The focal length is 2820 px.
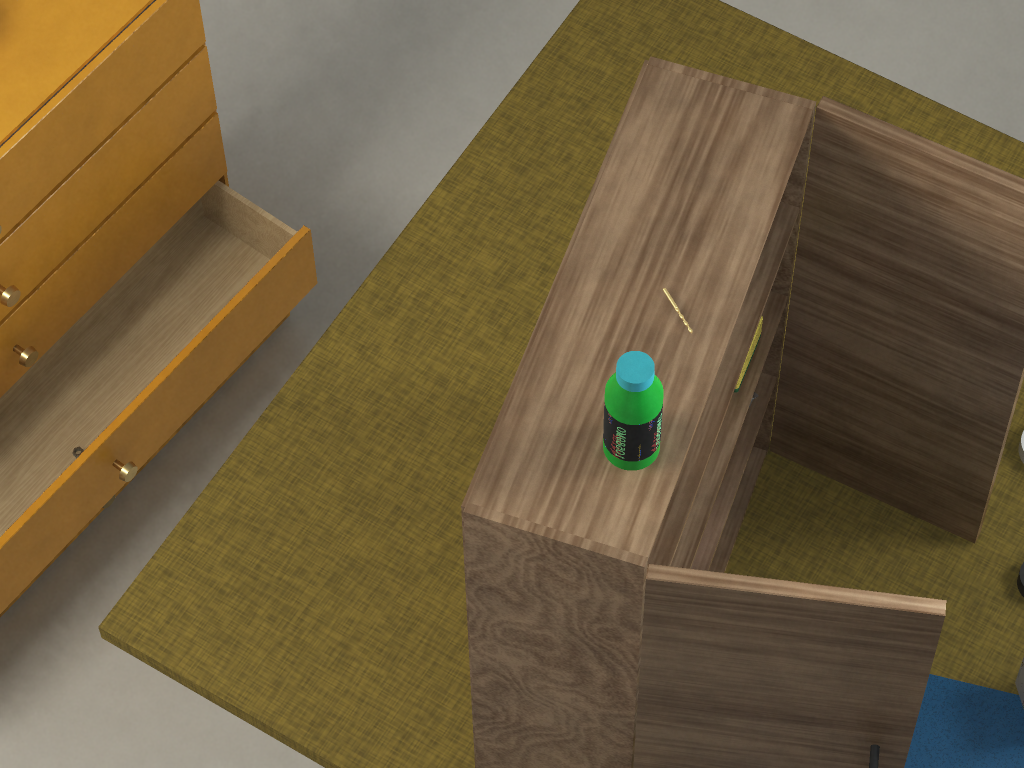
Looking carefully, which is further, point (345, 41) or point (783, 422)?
point (345, 41)

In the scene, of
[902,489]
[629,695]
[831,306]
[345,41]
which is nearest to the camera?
[629,695]

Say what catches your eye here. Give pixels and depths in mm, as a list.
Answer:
- bottle (633,413): 2211 mm

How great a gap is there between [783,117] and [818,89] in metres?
0.793

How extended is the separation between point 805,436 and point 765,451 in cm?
6.7

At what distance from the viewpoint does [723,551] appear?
2926mm

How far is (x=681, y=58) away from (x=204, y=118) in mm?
705

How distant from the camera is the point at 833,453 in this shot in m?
2.933

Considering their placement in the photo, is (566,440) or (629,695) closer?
(566,440)

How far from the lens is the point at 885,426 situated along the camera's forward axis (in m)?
2.839

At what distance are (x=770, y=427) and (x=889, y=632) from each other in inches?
27.96

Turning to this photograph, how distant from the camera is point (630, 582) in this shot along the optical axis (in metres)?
2.271

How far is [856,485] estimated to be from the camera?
116.59 inches

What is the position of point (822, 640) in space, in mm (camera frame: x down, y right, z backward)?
(208, 252, -2284)

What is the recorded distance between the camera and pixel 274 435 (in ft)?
9.890

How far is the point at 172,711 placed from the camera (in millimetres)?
3687

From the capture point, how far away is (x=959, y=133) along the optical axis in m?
3.212

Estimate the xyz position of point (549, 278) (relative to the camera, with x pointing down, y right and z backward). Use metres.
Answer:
(-0.117, 0.041, -3.115)
